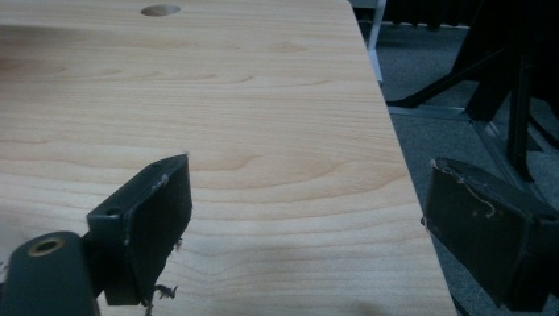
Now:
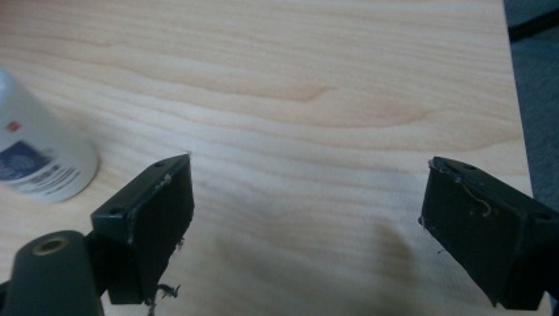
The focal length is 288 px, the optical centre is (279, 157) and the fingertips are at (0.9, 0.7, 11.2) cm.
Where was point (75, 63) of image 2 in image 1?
[8, 162]
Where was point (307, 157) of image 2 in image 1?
[241, 216]
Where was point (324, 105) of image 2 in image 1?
[252, 171]
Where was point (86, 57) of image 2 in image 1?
[20, 155]
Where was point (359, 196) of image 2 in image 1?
[290, 242]
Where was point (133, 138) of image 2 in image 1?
[71, 224]
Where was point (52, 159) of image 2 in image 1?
out of view
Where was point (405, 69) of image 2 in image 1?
[314, 134]
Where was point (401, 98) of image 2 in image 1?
[314, 156]
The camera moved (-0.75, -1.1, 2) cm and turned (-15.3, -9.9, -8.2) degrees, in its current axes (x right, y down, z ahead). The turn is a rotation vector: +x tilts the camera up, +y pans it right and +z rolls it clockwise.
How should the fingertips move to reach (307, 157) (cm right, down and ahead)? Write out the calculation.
In image 1: (241, 216)
Lens distortion: small
Without the rotation = (241, 216) rotated by (15.3, 9.9, 8.2) degrees = (289, 136)
Parallax in y = 136 - 157 = -21 px
Pixels from centre = 136 - 157 = -21 px
Depth = (focal length × move down - pixels from centre × move ahead) / parallax = (288 × (-1.1) - (-21) × 2) / (-21) = (-316.8 - (-42)) / (-21) = -274.8 / (-21) = 13.1 cm
Right of the camera = (x - centre x) × depth / focal length = (307 - 279) × 13.1 / 288 = 1.3 cm
Down from the camera = (y - centre y) × depth / focal length = (157 - 157) × 13.1 / 288 = 0.0 cm
From the fingertips = (right, down, depth) - fingertips = (1.3, 0.0, 13.1) - (0.9, 0.7, 11.2) = (0.4, -0.7, 1.9) cm
Between the fingers? no
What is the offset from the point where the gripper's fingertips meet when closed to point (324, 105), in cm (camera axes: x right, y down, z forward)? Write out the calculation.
In image 1: (252, 171)
Lens distortion: small
Without the rotation = (252, 171) rotated by (15.3, 9.9, 8.2) degrees = (306, 93)
Parallax in x = 306 - 324 = -18 px
Pixels from centre = 306 - 279 = 27 px
Depth = (focal length × move right - pixels from centre × move ahead) / parallax = (288 × (-0.75) - 27 × 2) / (-18) = (-216 - 54) / (-18) = -270 / (-18) = 15.0 cm
Right of the camera = (x - centre x) × depth / focal length = (324 - 279) × 15.0 / 288 = 2.3 cm
Down from the camera = (y - centre y) × depth / focal length = (105 - 157) × 15.0 / 288 = -2.7 cm
From the fingertips = (right, down, depth) - fingertips = (2.3, -2.7, 15.0) - (0.9, 0.7, 11.2) = (1.4, -3.4, 3.8) cm
Between the fingers? no
